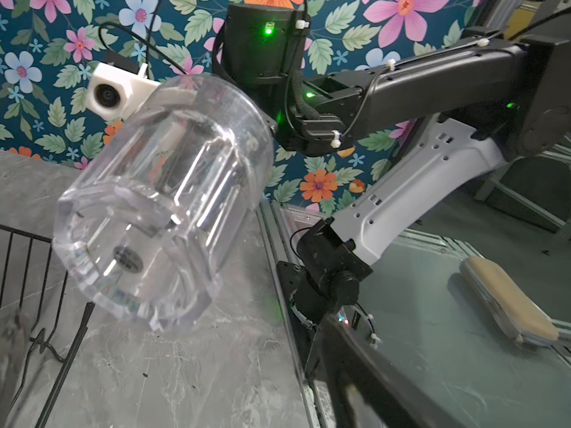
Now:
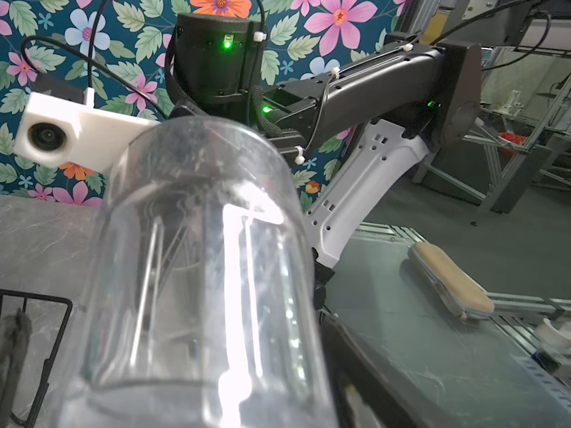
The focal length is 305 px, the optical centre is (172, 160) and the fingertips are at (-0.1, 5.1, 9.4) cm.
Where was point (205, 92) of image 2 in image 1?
[246, 73]
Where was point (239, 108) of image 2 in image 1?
[280, 91]
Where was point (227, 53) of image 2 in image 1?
[268, 39]
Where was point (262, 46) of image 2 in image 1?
[306, 34]
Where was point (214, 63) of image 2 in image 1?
[256, 47]
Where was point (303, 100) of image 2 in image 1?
[348, 88]
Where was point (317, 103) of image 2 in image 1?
[362, 92]
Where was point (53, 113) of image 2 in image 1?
[112, 78]
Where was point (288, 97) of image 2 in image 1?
[335, 85]
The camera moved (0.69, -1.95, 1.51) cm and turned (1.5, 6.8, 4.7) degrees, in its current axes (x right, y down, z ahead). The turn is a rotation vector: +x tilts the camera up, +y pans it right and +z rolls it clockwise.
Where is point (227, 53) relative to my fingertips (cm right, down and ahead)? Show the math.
Same point in image 1: (268, 39)
Lens distortion: small
Without the rotation = (268, 39) rotated by (-1.5, -6.8, -4.7) degrees = (219, 46)
Shift in x = 219 - 227 = -8 px, too small to triangulate
Depth by eye ≈ 23.1 cm
Right of the camera ≈ 4.2 cm
Down from the camera ≈ -7.6 cm
Offset = (right, down, depth) - fingertips = (4.2, -7.6, 23.1) - (-0.1, 5.1, 9.4) = (4.3, -12.7, 13.7) cm
Is that point where the fingertips would close? no
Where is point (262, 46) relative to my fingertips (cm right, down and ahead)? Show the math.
Same point in image 1: (306, 34)
Lens distortion: small
Without the rotation = (306, 34) rotated by (-1.5, -6.8, -4.7) degrees = (254, 40)
Shift in x = 254 - 262 = -8 px, too small to triangulate
Depth by eye ≈ 24.1 cm
Right of the camera ≈ 7.2 cm
Down from the camera ≈ -8.4 cm
Offset = (right, down, depth) - fingertips = (7.2, -8.4, 24.1) - (-0.1, 5.1, 9.4) = (7.3, -13.5, 14.7) cm
Is that point where the fingertips would close? no
